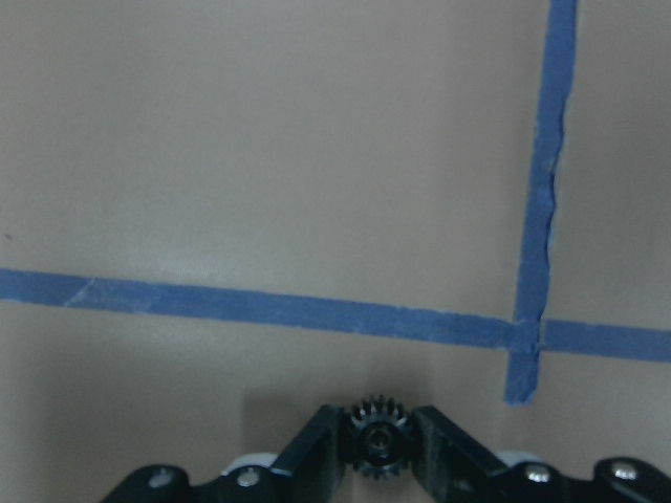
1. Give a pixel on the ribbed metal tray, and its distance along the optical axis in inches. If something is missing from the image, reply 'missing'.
missing
2. Locate a brown tabletop and estimate the distance from the camera (inches). If something is missing from the image, reply 'missing'.
column 262, row 157, 5.9 inches
3. What's the camera's distance to the spot at pixel column 456, row 81?
5.9 inches
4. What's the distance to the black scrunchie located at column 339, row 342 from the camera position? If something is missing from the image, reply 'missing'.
missing
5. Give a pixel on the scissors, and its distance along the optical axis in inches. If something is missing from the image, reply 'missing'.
missing
